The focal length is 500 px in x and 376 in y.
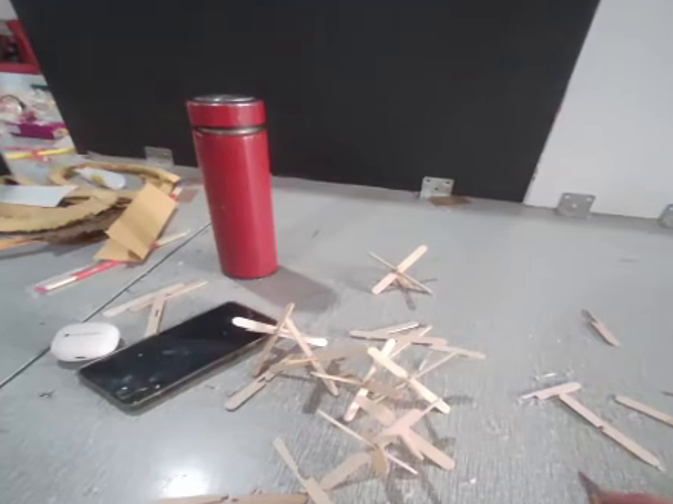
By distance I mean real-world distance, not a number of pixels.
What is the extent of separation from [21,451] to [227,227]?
316mm

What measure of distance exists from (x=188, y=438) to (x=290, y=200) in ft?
1.81

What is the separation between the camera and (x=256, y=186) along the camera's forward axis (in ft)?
1.68

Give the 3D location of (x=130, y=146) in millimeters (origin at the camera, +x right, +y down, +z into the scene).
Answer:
(-360, -234, 962)

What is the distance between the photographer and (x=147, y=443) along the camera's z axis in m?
0.33

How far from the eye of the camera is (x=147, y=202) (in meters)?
0.68

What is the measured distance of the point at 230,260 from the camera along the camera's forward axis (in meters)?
0.55

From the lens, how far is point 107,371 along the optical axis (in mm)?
401

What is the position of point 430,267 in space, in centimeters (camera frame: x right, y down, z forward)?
(11.4, 2.7, 60.6)

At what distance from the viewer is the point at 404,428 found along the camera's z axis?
31.4 cm

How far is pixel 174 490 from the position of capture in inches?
11.34

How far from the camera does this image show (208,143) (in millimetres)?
484

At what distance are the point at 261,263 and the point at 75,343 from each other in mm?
214

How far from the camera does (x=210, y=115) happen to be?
46.9 cm

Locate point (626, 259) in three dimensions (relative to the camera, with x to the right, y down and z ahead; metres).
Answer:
(0.387, 0.014, 0.658)
